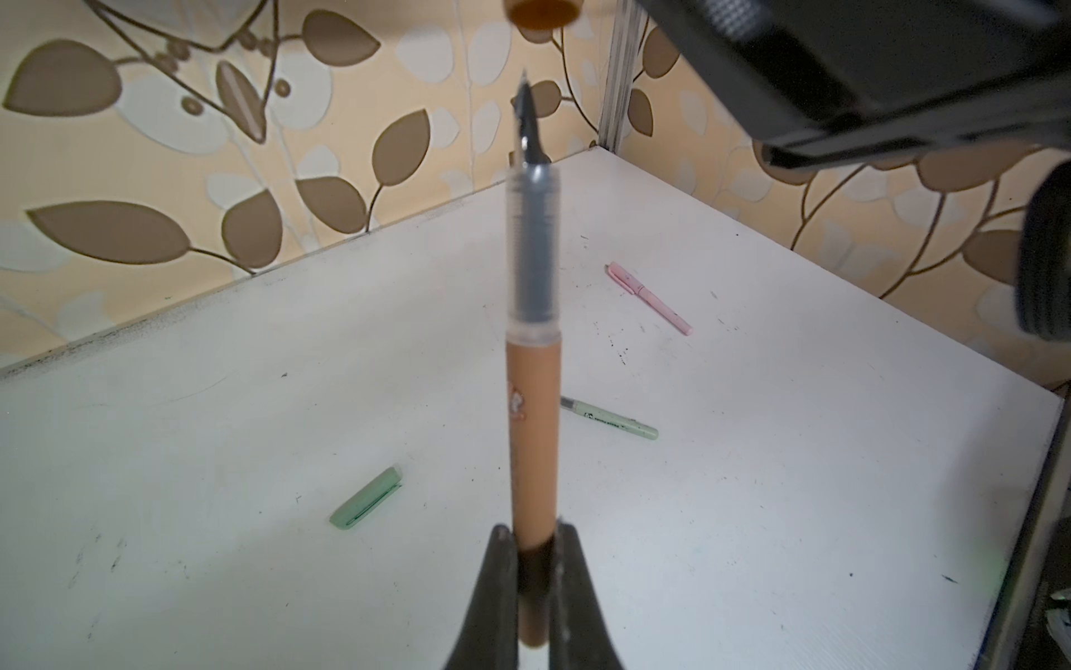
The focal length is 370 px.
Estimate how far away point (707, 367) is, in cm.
41.1
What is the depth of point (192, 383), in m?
0.39
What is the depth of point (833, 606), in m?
0.28
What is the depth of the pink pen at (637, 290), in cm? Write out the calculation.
Actual span ≈ 13.6 cm
Opposite edges: (608, 265), (689, 334)
Span in pixels = sqrt((689 - 608)^2 + (334 - 265)^2) = 106 px
Distance from the camera = focal length * actual span / span in pixels = 370 * 13.6 / 106 = 47.5 cm
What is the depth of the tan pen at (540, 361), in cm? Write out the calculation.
Actual span ≈ 1.1 cm
Opposite edges: (506, 361), (560, 361)
Span in pixels = 560 - 506 = 54 px
Distance from the camera = focal length * actual span / span in pixels = 370 * 1.1 / 54 = 7.5 cm
